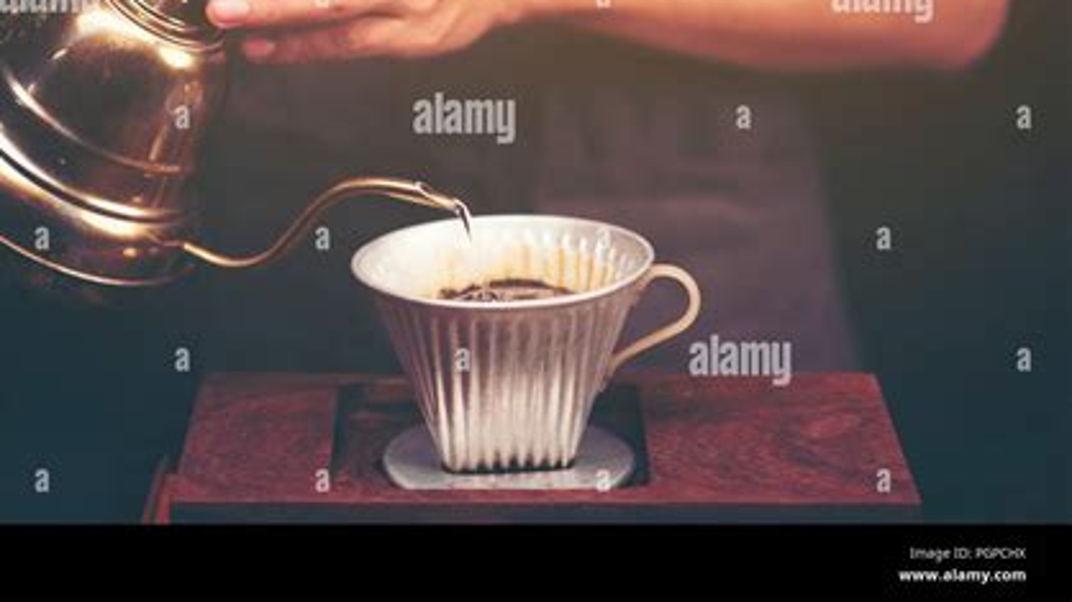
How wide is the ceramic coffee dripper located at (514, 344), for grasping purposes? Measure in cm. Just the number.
11.9
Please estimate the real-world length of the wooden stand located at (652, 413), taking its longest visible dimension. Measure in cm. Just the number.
29.3
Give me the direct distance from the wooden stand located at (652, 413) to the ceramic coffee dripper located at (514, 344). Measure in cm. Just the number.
11.3
